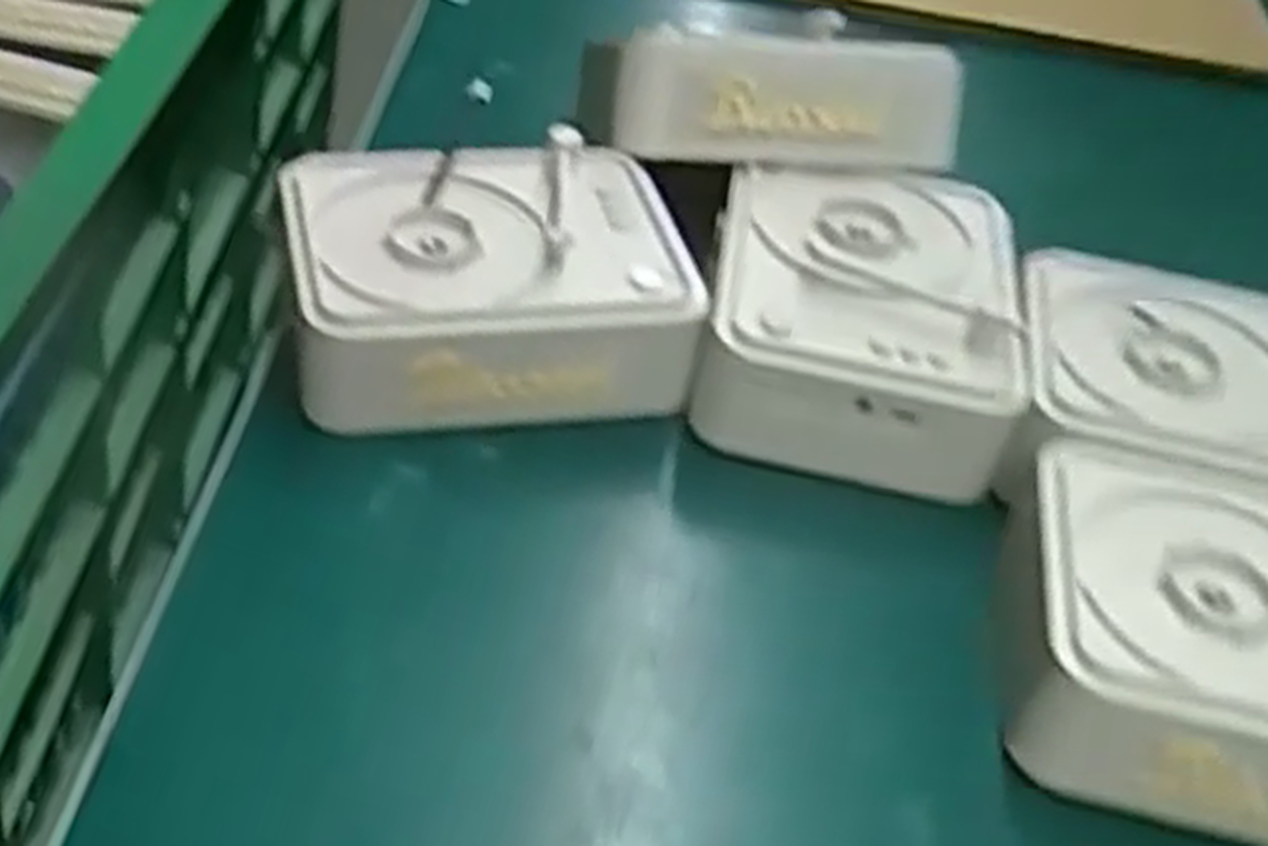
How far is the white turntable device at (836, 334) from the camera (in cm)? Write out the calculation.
Edges: (698, 353), (1026, 353)
Actual span ≈ 11.0 cm
Apparent span = 1026 − 698 = 328 px
Focal length ≈ 1450 px
Distance = focal length × actual span / apparent span = 1450 × 11.0 / 328 = 48.6 cm
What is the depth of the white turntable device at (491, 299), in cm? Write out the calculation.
Edges: (291, 280), (702, 280)
Actual span ≈ 13.4 cm
Apparent span = 702 − 291 = 411 px
Distance = focal length × actual span / apparent span = 1450 × 13.4 / 411 = 47.3 cm
